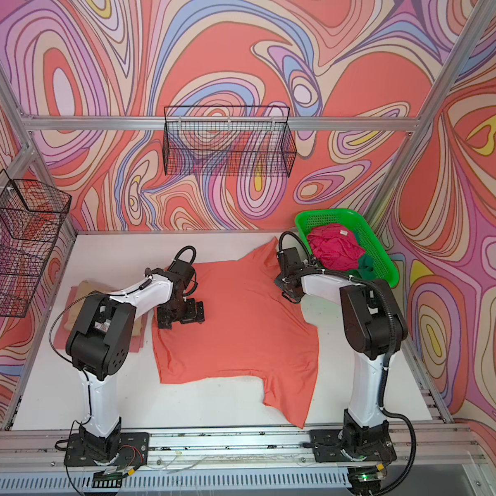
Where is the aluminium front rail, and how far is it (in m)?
(416, 446), 0.704 m
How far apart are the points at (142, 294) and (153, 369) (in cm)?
36.1
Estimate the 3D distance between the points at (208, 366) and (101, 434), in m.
0.346
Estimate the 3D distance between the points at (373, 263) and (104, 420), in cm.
98.4
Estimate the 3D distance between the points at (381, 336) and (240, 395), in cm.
43.6
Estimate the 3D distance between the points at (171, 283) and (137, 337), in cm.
31.3
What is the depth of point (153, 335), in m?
0.944
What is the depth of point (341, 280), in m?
0.651
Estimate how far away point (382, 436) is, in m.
0.659
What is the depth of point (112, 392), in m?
0.601
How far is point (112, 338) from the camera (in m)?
0.516
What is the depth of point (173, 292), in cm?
73.6
